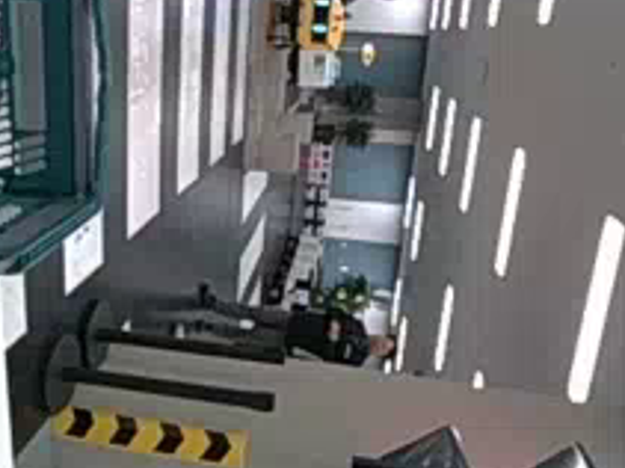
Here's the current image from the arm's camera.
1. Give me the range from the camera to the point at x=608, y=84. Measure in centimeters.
446.9 cm
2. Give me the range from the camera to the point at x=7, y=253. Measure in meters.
0.335 m
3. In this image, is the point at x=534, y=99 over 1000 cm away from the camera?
no
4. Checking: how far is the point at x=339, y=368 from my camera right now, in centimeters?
322.7 cm
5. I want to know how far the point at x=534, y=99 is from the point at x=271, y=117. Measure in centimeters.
292.6 cm
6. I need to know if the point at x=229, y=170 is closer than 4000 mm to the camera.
no
